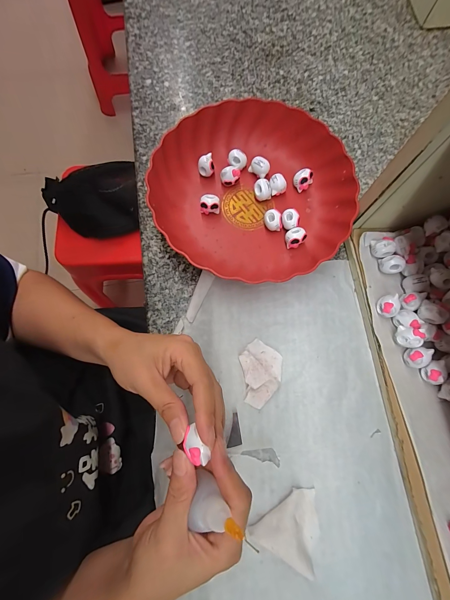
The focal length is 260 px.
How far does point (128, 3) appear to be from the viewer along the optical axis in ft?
1.54

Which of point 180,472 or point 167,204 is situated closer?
point 180,472

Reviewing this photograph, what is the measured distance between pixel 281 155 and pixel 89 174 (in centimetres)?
41.5

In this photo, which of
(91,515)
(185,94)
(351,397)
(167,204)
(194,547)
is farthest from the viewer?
(185,94)

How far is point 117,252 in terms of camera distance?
0.61m

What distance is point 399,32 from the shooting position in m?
0.46

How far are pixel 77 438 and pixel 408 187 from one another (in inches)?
15.62

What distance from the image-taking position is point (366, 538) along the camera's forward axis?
9.74 inches

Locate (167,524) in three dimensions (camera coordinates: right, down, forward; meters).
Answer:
(-0.036, 0.141, 0.154)

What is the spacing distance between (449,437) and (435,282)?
16.5 cm

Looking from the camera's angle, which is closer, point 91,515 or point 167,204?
point 91,515

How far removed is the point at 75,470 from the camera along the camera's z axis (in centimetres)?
22.6

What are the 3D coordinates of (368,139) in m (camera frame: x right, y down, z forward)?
(0.213, -0.236, 0.392)

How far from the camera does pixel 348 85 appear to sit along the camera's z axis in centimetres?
42.3

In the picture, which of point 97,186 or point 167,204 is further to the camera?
point 97,186

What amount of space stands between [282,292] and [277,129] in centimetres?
22.6

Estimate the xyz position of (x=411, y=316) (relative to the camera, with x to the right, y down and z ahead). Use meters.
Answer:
(0.205, 0.020, 0.282)

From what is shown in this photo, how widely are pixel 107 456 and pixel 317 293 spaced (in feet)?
1.06

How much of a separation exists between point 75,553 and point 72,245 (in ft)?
1.93

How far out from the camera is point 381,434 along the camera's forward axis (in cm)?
27.3

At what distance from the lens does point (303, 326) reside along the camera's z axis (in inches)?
12.02

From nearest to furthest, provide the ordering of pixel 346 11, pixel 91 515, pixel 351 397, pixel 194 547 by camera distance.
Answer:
pixel 194 547
pixel 91 515
pixel 351 397
pixel 346 11

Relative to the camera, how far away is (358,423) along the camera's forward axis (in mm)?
275
